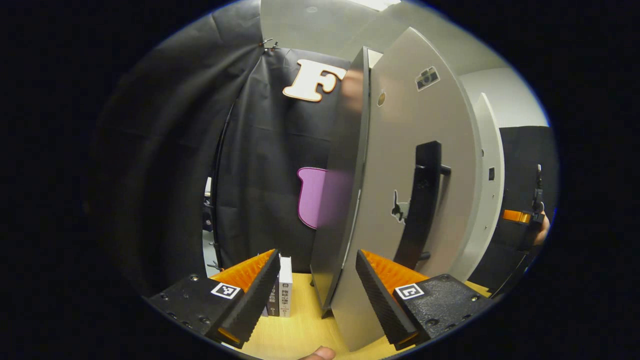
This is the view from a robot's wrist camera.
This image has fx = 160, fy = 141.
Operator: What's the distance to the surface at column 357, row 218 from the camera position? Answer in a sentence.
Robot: The surface at column 357, row 218 has a depth from the camera of 326 mm.
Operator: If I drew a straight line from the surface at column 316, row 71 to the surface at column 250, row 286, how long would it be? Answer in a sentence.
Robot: The straight-line distance between the surface at column 316, row 71 and the surface at column 250, row 286 is 865 mm.
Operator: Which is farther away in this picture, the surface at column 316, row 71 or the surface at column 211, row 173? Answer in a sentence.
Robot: Of the surface at column 316, row 71 and the surface at column 211, row 173, the one with the larger depth is the surface at column 316, row 71.
